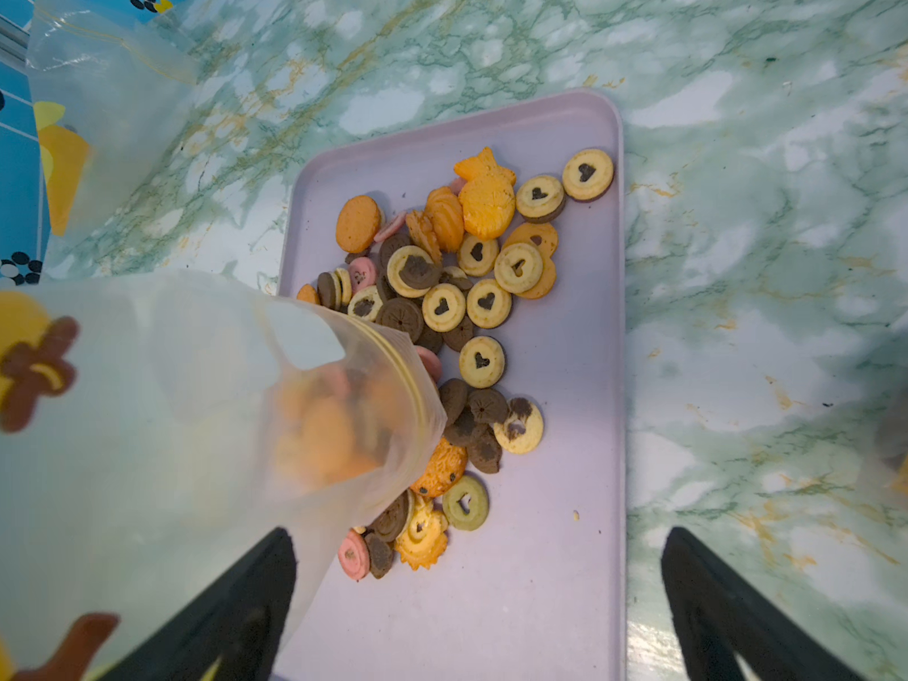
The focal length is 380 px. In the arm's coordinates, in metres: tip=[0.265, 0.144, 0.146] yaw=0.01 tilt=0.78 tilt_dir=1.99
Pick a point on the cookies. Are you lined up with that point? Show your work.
Cookies: at (467, 284)
Spot straight below the gripper: (554, 485)
Error right in the image ~ -0.051 m
Error up in the image ~ 0.117 m
Image right, in the arm's axes = (cos(yaw), sin(yaw)) = (cos(0.01), sin(0.01)) = (1.000, 0.010)
Image up, in the arm's axes = (-sin(yaw), cos(yaw)) = (-0.010, 1.000)
Move = error right * image right + error up * image up = -0.051 * (1.000, 0.010) + 0.117 * (-0.010, 1.000) = (-0.052, 0.116) m
New position = tip + move = (0.265, 0.144) + (-0.052, 0.116) = (0.213, 0.260) m
Distance to move = sqrt((-0.052)**2 + 0.116**2) = 0.127 m
Lined up (within 0.02 m)? 0.127 >= 0.02, so no
